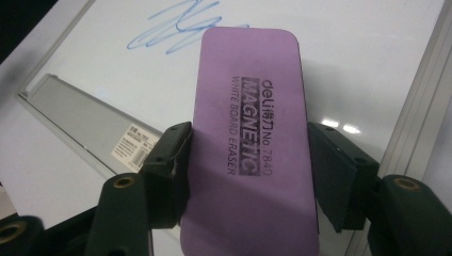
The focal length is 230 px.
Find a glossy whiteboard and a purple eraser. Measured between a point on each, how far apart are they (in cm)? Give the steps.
Glossy whiteboard: pixel (126, 56), depth ~ 25.8 cm
Purple eraser: pixel (249, 217), depth ~ 8.2 cm
Offset across the image ~ 16.4 cm
Depth offset = 25.8 - 8.2 = 17.6 cm
Total distance = sqrt(offset across the image**2 + depth offset**2) = sqrt(16.4**2 + 17.6**2) = 24.1 cm
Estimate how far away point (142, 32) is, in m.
0.265
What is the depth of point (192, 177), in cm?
8.8
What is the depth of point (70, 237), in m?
0.059
